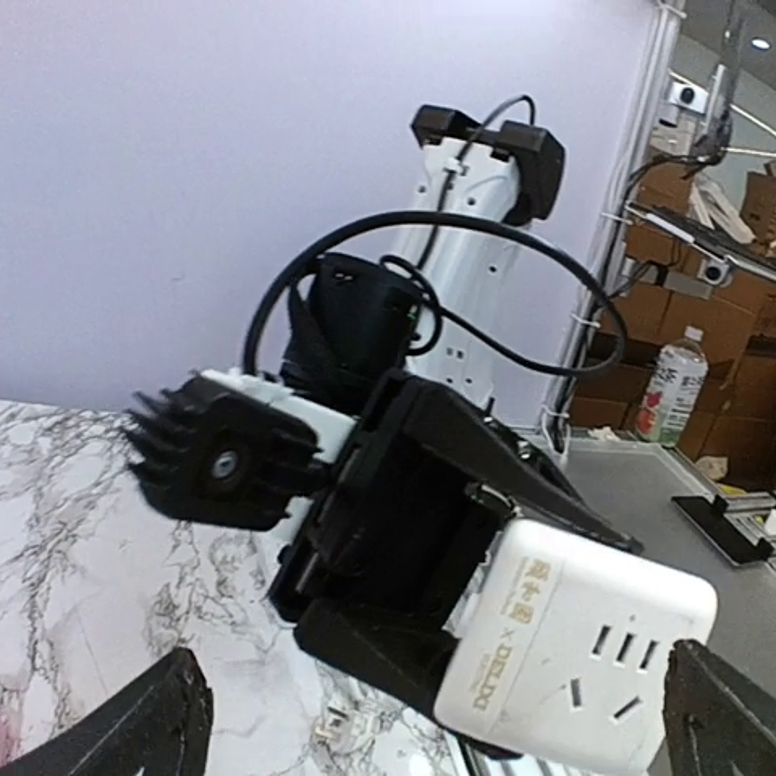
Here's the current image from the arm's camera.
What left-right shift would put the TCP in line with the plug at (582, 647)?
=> 1.4 inches right.
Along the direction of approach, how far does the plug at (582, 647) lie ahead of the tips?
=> 0.7 inches.
